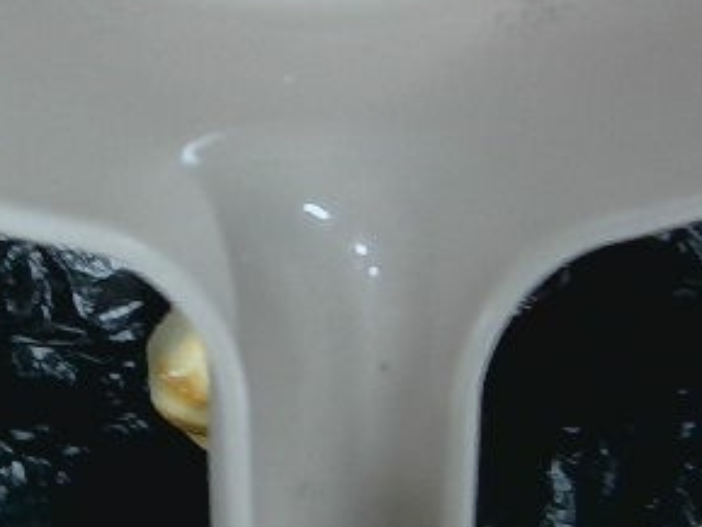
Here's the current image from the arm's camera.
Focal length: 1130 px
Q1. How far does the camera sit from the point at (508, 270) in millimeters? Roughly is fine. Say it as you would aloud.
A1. one hundred forty-one millimetres

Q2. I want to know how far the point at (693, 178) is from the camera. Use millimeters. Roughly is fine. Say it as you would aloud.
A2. one hundred forty-four millimetres

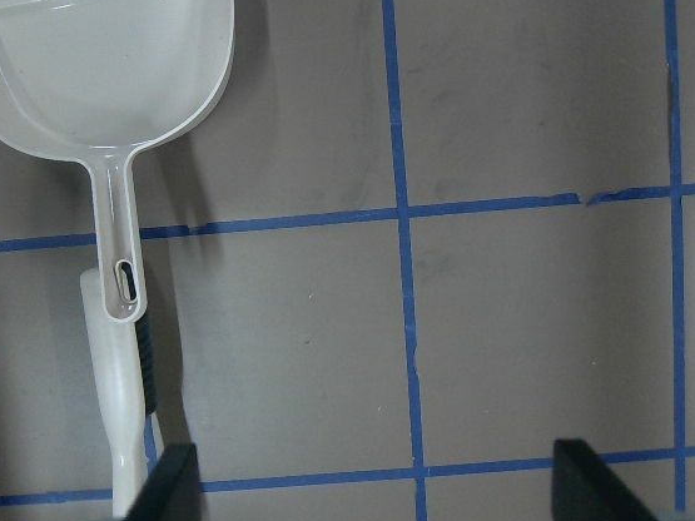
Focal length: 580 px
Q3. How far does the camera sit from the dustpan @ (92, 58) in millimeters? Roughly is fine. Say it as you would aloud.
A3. four hundred eighty-three millimetres

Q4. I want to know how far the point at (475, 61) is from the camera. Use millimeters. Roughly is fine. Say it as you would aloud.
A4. four hundred ninety-one millimetres

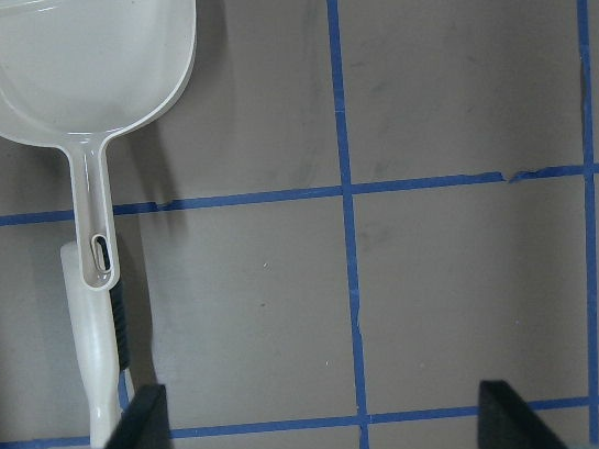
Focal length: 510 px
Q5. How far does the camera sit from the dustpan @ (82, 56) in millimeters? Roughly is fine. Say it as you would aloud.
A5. four hundred seventy-eight millimetres

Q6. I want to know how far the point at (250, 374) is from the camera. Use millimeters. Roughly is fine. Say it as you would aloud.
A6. five hundred twenty-three millimetres

